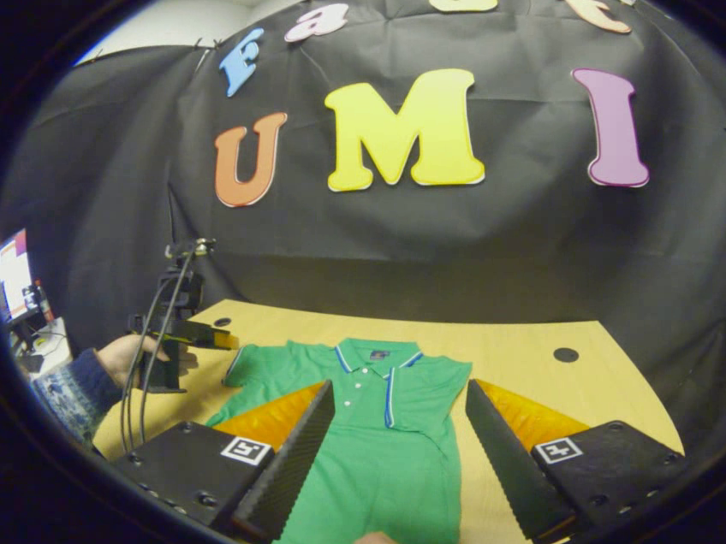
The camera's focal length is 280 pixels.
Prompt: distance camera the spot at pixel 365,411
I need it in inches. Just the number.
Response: 14.4

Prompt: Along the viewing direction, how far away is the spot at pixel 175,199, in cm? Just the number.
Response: 82.5

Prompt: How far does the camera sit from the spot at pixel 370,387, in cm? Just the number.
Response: 42.0

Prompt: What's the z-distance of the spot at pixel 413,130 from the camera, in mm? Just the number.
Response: 489

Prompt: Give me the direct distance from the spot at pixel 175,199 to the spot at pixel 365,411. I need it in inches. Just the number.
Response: 39.6

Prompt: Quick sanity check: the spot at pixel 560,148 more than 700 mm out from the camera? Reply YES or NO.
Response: NO.

